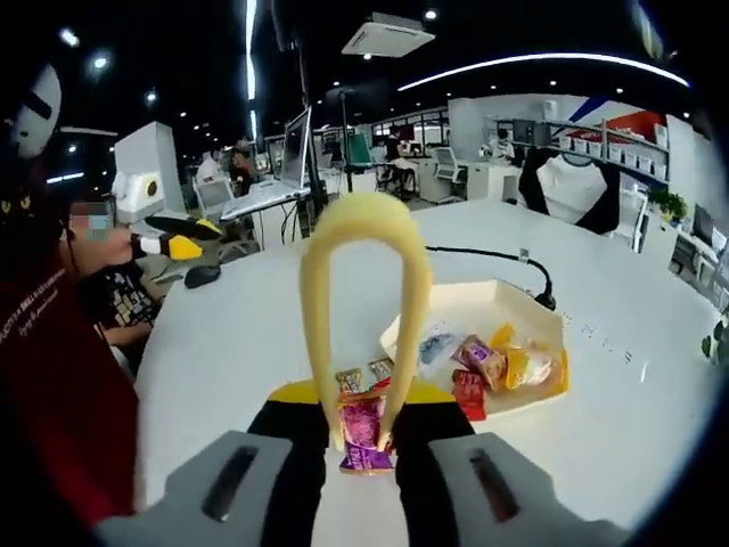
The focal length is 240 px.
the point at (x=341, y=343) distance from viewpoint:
11.1 inches
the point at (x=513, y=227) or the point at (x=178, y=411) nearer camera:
the point at (x=178, y=411)
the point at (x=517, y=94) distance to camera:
122.4 inches
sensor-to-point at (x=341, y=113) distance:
61.5 inches
